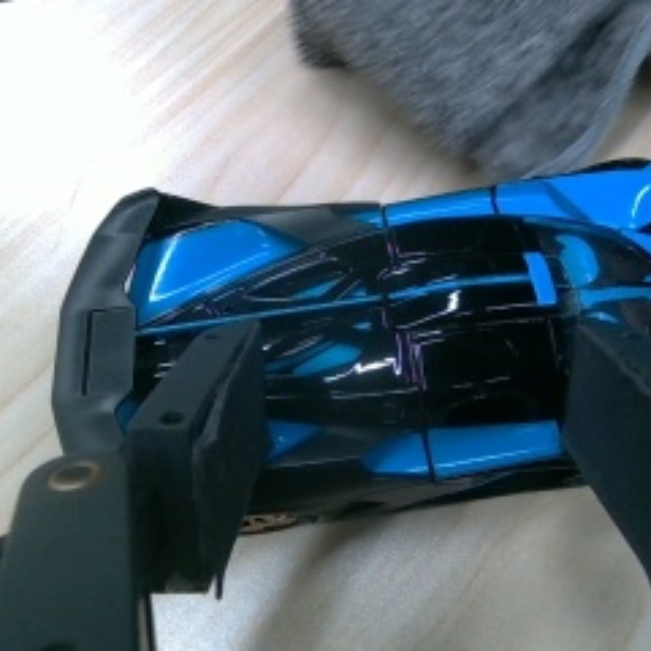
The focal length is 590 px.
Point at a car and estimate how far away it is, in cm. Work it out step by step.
Pixel: (419, 299)
Edges: (420, 198), (440, 504)
Span in the image = √((440 − 420)² + (504 − 198)²) = 307 px
Actual span ≈ 6.6 cm
Depth = focal length × actual span / span in the image = 590 × 6.6 / 307 = 12.7 cm
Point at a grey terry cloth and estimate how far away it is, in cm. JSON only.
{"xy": [505, 74], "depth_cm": 15.7}
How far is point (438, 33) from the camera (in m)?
0.160
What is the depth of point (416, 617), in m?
0.119
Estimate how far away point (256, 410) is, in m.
0.090
